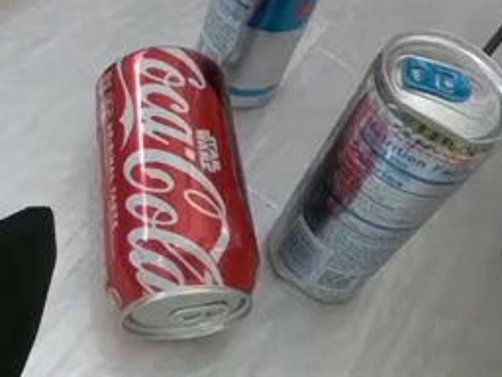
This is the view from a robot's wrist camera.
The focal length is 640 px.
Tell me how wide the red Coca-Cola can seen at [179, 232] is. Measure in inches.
2.3 inches.
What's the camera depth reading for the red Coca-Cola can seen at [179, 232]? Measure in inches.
9.5 inches.
